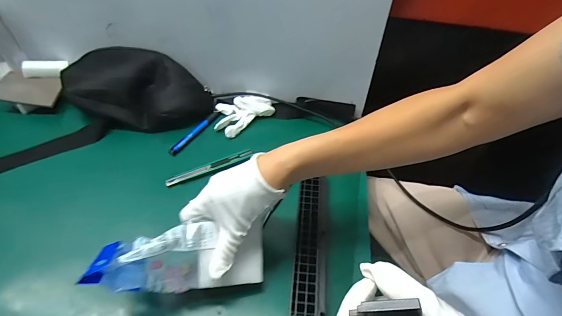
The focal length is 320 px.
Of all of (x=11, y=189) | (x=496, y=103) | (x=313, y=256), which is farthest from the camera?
(x=11, y=189)

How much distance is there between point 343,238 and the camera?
42.3 cm

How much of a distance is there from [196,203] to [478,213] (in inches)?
15.40

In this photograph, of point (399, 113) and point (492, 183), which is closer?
point (399, 113)

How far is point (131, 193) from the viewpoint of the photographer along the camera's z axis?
491 millimetres

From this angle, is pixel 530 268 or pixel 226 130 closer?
pixel 530 268

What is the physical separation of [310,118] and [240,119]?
130mm

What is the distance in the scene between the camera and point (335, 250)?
40.5cm

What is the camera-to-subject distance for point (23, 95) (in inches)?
21.84

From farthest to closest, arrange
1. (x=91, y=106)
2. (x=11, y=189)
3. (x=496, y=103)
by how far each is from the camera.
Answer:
1. (x=91, y=106)
2. (x=11, y=189)
3. (x=496, y=103)

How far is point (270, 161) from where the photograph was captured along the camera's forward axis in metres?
0.324

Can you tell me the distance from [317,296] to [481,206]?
0.957ft

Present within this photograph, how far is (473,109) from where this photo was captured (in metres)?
0.308

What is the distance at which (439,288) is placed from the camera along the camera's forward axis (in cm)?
38.6

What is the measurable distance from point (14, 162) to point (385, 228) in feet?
1.982

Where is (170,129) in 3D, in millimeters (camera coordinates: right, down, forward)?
(-193, -49, 561)

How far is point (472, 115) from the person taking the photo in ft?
1.023

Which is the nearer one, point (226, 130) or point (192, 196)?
point (192, 196)

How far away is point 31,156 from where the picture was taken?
0.508 meters

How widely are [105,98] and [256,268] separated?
15.18 inches

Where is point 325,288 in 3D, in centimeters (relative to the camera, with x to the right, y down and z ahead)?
(5.1, 15.0, 36.5)

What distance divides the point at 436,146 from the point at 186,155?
14.79 inches

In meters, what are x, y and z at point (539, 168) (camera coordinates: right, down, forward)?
(0.449, 0.019, 0.545)
